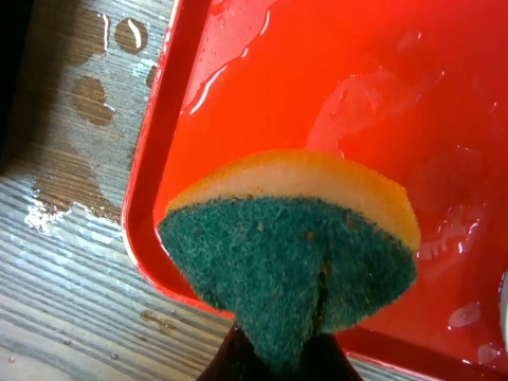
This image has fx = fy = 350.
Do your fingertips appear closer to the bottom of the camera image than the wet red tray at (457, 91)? Yes.
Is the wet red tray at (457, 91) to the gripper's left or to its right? Right.
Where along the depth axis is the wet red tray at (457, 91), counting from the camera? 19.2 centimeters.
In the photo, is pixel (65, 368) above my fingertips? No.
